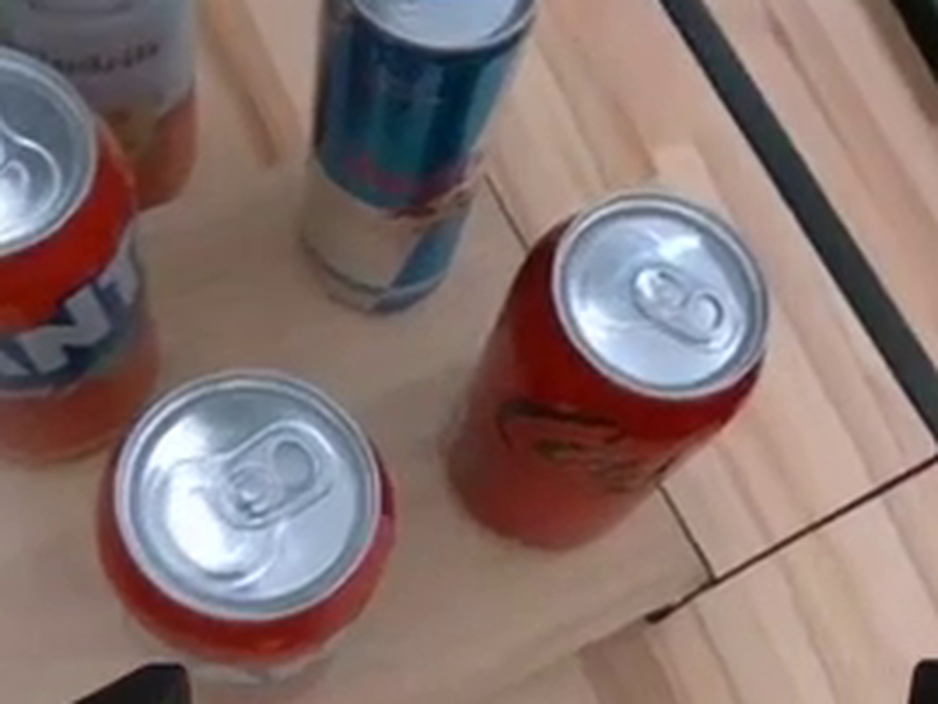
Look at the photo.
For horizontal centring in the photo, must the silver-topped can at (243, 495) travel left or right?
right
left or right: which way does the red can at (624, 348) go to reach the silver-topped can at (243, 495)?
left
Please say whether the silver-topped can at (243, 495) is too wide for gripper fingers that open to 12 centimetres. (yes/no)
no
